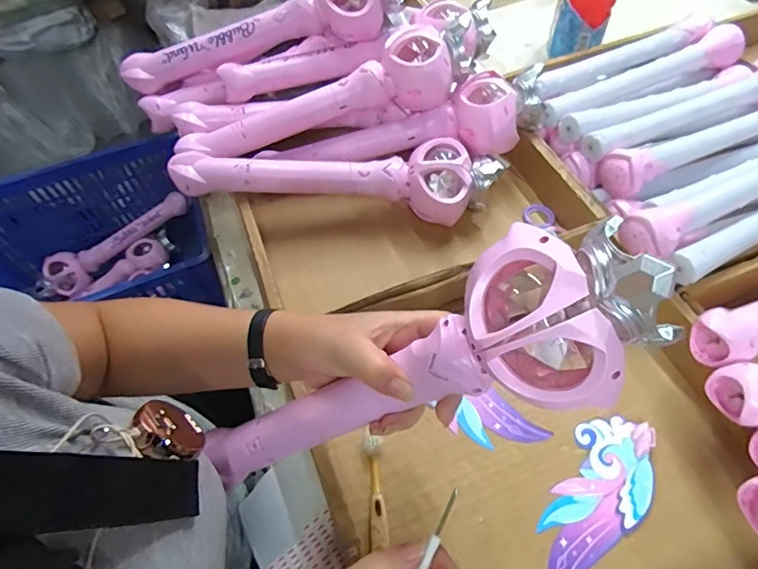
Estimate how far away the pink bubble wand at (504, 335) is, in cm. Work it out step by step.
Edges: (209, 433), (682, 335)
Real size ≈ 31.5 cm
Size in the image = sqrt((682 - 209)^2 + (433 - 335)^2) = 483 px
Focal length ≈ 480 px
Distance from the camera = focal length * real size / size in the image = 480 * 31.5 / 483 = 31.3 cm
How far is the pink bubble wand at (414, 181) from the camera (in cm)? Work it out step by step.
Edges: (172, 179), (479, 183)
Real size ≈ 36.1 cm
Size in the image = sqrt((479 - 172)^2 + (183 - 179)^2) = 307 px
Distance from the camera = focal length * real size / size in the image = 480 * 36.1 / 307 = 56.4 cm
